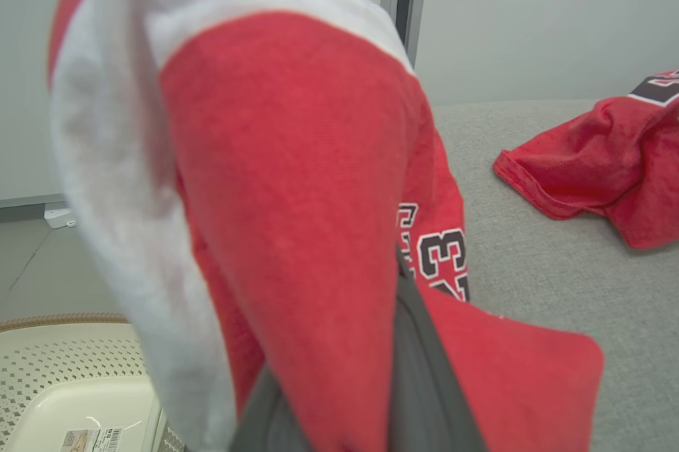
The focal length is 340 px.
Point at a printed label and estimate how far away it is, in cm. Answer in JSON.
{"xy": [90, 444], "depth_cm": 43.4}
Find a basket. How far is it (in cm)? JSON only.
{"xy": [44, 397], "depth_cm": 46.9}
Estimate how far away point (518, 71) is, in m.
0.700
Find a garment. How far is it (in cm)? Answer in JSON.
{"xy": [672, 159], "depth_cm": 20.9}
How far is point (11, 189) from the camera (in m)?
0.672
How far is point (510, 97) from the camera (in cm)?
74.2
